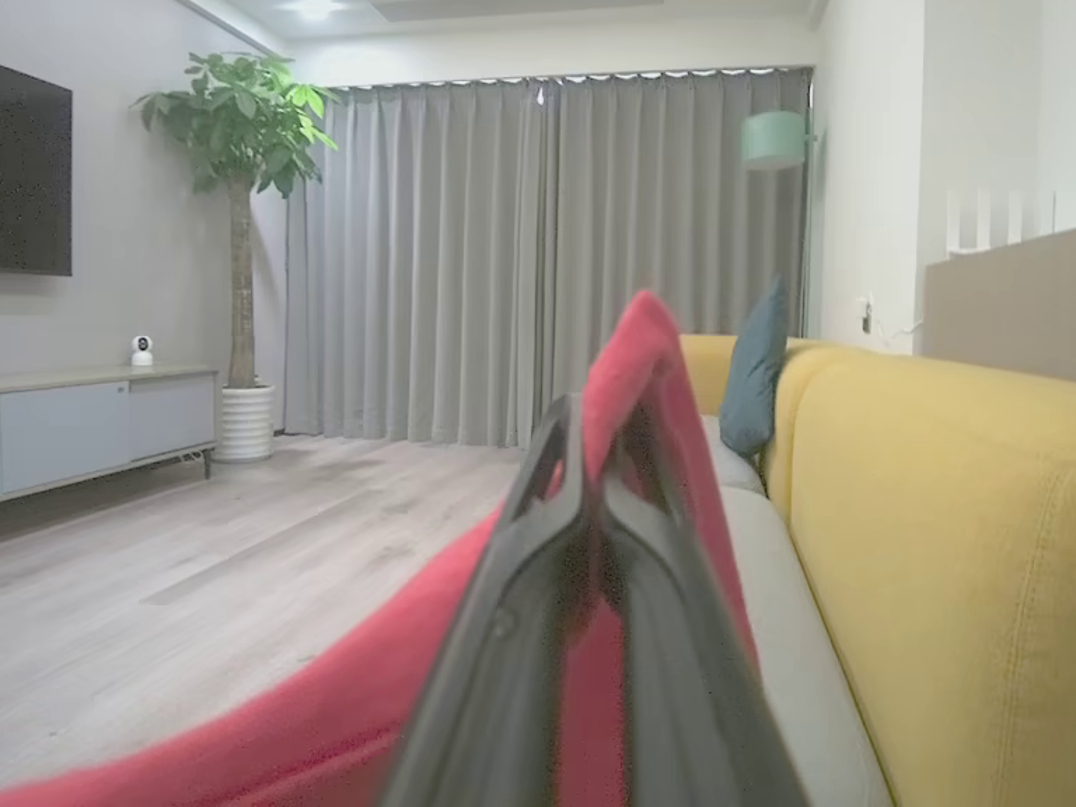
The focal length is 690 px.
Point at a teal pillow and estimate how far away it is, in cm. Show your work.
Location: (758, 356)
Edge pixels: (741, 453), (764, 294)
Size in the image = sqrt((764 - 741)^2 + (453 - 294)^2) = 161 px
Actual size: about 44.8 cm
Distance from the camera = focal length * actual size / size in the image = 690 * 44.8 / 161 = 192.0 cm
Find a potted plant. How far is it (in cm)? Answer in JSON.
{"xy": [247, 111], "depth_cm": 306.6}
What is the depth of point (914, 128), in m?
1.766
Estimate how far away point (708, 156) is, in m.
3.716
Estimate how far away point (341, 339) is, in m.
4.077
